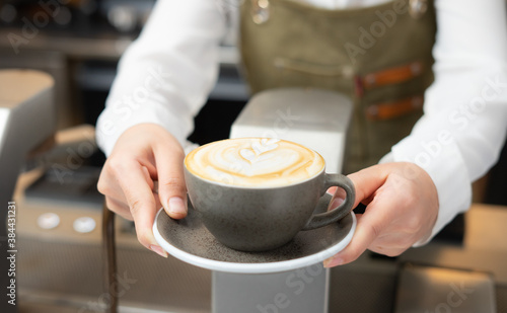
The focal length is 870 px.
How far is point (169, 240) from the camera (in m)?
0.668
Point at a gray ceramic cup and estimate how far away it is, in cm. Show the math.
Pixel: (266, 209)
Edges: (199, 213), (353, 205)
Size in pixels = sqrt((353 - 199)**2 + (213 - 205)**2) = 154 px
Actual size ~ 11.7 cm
Distance from the camera = focal length * actual size / size in pixels = 870 * 11.7 / 154 = 66.1 cm
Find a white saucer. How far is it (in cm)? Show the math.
Pixel: (230, 259)
Edges: (155, 239), (344, 247)
Size in pixels = sqrt((344 - 155)**2 + (247 - 239)**2) = 189 px
Actual size ~ 14.6 cm
Distance from the camera = focal length * actual size / size in pixels = 870 * 14.6 / 189 = 67.2 cm
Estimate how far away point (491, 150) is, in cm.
92.9
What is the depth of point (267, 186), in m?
0.642
